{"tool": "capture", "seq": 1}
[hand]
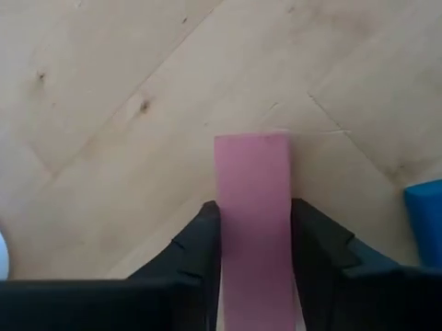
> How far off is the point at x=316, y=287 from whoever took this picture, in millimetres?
71 millimeters
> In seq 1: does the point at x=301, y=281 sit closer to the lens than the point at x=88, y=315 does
no
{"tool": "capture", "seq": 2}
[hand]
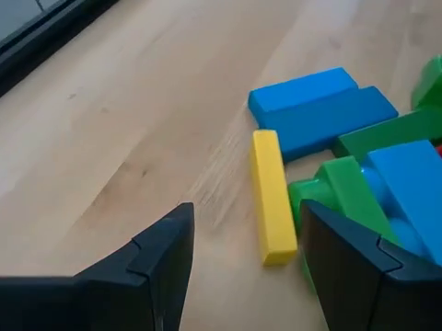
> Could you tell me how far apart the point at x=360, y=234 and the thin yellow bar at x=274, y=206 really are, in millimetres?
76 millimeters
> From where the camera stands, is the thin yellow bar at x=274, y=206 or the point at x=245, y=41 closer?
the thin yellow bar at x=274, y=206
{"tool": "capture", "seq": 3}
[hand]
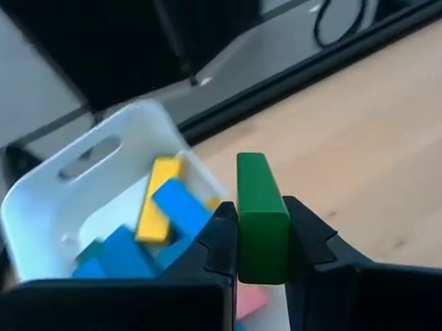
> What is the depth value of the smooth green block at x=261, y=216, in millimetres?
83 millimeters
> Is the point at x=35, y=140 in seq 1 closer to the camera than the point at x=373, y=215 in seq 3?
yes
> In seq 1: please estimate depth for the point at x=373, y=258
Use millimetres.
65 millimeters
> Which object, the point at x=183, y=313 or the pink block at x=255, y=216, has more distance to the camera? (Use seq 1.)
the pink block at x=255, y=216
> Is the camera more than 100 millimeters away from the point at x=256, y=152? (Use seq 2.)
yes
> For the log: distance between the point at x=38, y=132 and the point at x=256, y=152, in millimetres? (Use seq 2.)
148 millimeters
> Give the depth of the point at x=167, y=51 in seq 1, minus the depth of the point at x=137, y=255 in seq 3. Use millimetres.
-119 millimeters
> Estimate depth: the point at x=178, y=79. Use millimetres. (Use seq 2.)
231 millimeters
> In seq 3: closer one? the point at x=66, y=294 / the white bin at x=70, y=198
the point at x=66, y=294
